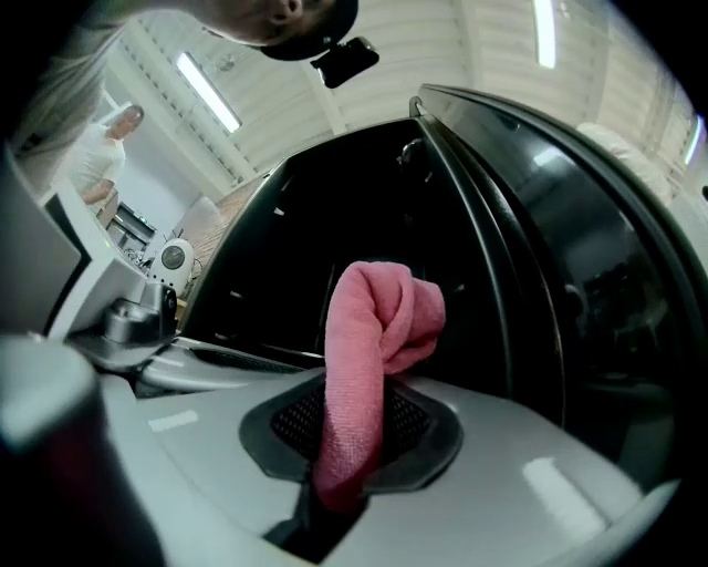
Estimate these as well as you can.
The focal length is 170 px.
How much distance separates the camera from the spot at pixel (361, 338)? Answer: I'd estimate 84 millimeters.
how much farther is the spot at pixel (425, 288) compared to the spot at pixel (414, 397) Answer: My estimate is 39 millimeters.
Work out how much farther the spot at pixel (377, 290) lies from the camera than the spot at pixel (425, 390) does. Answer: It's 31 millimeters farther away.
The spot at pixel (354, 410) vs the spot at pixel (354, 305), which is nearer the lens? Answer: The spot at pixel (354, 410), I think.
